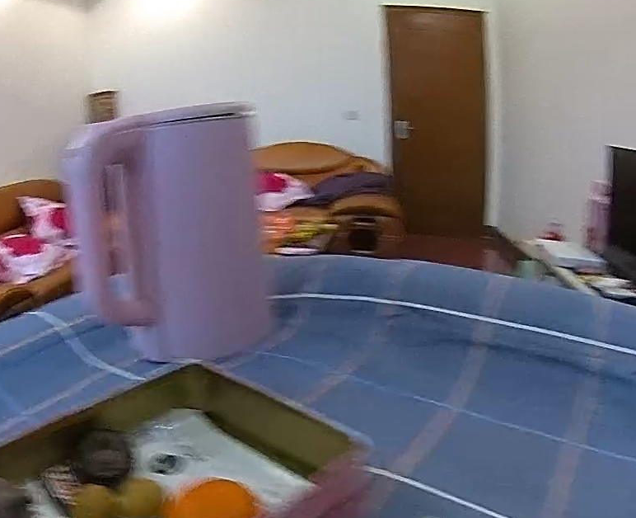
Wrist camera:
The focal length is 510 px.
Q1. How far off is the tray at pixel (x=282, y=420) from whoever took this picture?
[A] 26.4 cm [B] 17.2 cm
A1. A

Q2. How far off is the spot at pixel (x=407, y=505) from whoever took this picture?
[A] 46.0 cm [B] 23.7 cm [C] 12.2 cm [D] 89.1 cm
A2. B

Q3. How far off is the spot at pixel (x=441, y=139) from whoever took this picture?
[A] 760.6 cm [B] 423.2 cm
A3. B

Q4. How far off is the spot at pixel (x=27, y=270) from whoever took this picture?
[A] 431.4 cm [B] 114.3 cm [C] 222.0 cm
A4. C

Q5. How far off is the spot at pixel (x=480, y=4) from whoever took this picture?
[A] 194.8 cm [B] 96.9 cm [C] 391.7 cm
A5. C

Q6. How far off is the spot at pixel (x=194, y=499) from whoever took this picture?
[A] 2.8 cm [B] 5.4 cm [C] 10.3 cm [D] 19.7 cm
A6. D

